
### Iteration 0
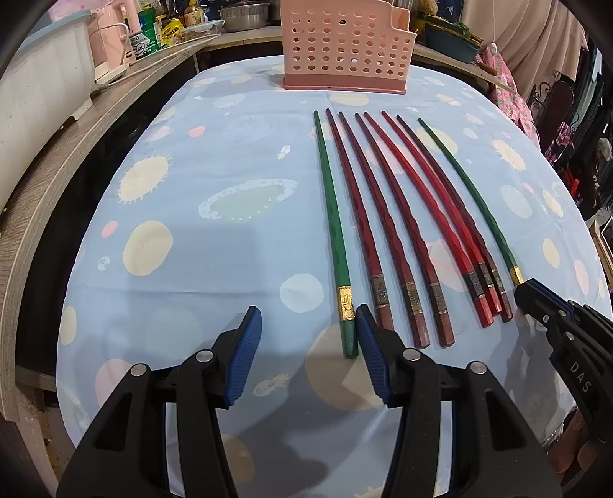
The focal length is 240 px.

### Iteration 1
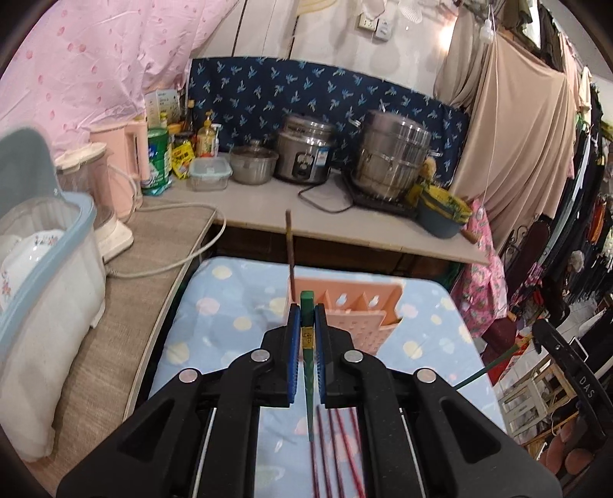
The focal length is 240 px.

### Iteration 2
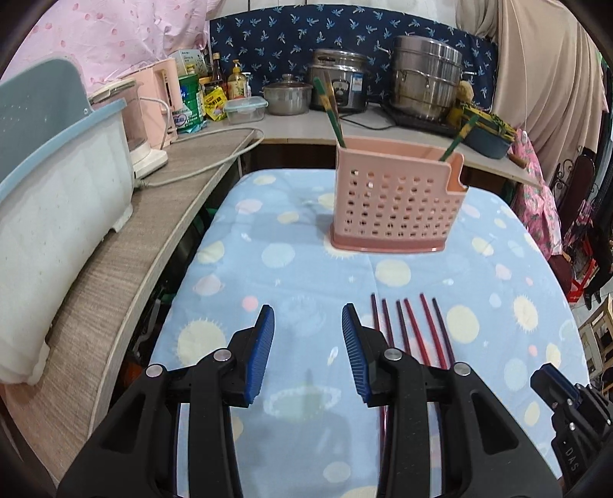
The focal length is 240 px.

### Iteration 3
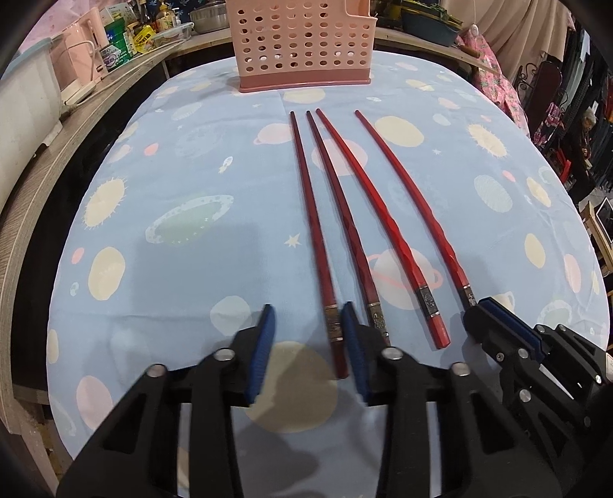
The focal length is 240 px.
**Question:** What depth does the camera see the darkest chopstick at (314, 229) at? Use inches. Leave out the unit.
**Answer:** 5.9

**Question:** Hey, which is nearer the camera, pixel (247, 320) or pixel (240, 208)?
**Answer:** pixel (247, 320)

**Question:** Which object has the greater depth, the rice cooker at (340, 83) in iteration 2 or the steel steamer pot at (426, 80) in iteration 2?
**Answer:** rice cooker

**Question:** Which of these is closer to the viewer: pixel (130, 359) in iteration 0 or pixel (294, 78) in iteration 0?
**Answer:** pixel (130, 359) in iteration 0

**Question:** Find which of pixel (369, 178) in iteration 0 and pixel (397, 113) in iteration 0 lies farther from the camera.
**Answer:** pixel (397, 113) in iteration 0

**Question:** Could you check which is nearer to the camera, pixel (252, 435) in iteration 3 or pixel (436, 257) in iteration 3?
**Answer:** pixel (252, 435) in iteration 3

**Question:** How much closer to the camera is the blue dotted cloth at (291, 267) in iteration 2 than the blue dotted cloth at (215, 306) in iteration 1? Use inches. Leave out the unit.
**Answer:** 4.8

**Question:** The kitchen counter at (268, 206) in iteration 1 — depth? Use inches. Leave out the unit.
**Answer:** 28.5

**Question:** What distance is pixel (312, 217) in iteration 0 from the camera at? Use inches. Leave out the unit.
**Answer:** 6.3

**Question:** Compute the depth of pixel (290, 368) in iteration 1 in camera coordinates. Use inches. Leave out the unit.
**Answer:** 2.9

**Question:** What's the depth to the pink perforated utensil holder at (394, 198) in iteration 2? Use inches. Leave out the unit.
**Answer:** 10.7

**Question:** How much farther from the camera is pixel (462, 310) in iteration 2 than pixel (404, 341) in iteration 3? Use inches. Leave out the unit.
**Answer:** 5.4

